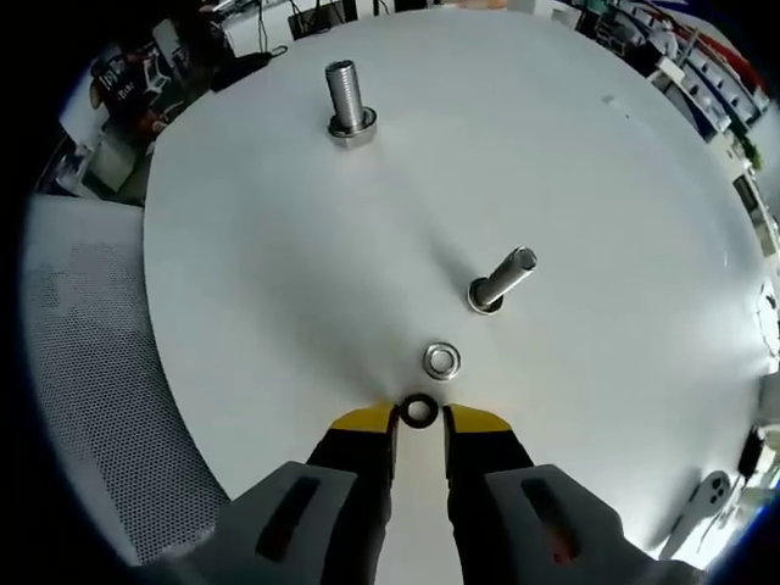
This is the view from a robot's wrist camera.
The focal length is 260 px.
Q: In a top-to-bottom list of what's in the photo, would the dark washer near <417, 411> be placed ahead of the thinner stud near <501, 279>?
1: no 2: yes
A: 1
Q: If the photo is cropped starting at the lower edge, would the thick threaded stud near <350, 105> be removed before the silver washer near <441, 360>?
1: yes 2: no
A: 2
